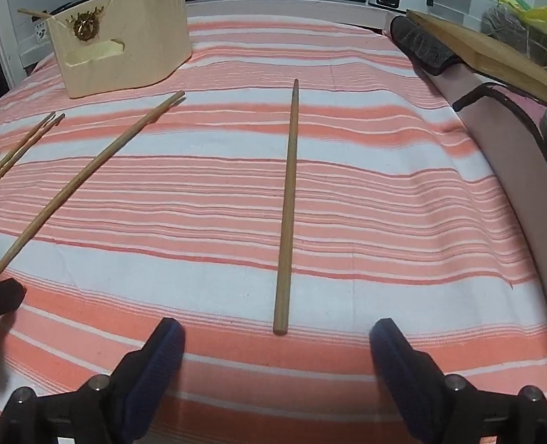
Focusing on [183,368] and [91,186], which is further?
[91,186]

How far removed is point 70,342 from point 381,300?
5.64 inches

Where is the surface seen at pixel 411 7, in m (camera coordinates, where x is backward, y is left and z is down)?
(-0.438, -0.276, -0.440)

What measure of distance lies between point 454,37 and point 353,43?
8.11 inches

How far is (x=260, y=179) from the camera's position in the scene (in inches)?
6.84

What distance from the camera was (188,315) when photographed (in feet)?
0.386

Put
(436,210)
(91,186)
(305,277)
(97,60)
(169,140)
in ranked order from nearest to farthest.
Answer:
(305,277) < (436,210) < (91,186) < (169,140) < (97,60)

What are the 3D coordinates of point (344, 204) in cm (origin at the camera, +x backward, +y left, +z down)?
(-15.9, -3.9, -1.0)

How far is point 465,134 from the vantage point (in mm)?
199

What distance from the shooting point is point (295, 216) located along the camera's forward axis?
153mm

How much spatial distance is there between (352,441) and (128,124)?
268 mm

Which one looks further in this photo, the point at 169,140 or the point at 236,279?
the point at 169,140

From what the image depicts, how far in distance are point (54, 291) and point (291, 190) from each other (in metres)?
0.144

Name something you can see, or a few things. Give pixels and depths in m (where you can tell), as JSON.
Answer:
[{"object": "wooden board", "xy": [503, 56]}, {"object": "striped cloth", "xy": [377, 216], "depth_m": 0.152}]

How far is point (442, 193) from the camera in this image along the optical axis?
0.517 ft

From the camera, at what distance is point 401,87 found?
26.1 cm

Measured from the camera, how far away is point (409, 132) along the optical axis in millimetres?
201

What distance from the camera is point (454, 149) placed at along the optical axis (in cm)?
18.9
